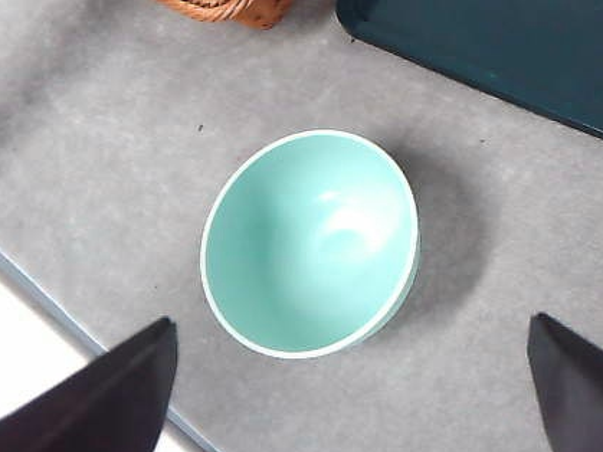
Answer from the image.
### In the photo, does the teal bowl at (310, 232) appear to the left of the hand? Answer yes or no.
yes

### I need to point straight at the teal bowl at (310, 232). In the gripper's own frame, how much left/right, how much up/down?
left 3 cm, down 10 cm

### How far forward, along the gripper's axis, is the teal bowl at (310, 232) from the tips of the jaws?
25 cm

